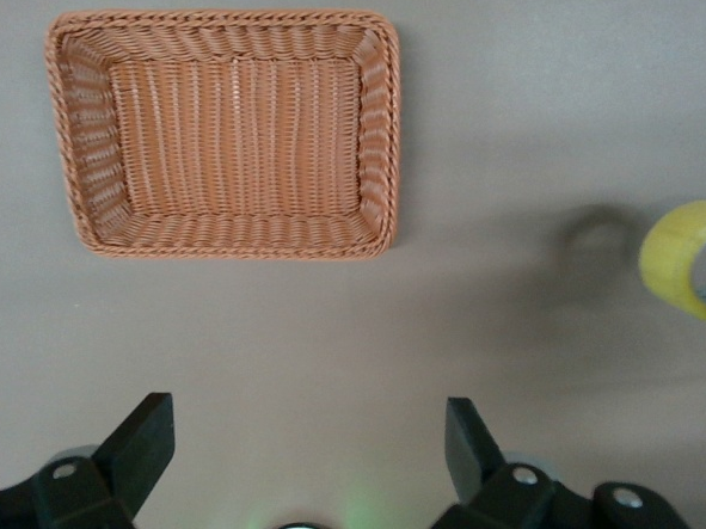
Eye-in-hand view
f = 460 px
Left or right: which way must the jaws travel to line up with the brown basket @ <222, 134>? left
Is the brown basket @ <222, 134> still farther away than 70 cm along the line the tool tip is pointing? nope
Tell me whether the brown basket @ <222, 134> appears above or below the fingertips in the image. above
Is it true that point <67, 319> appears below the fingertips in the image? nope
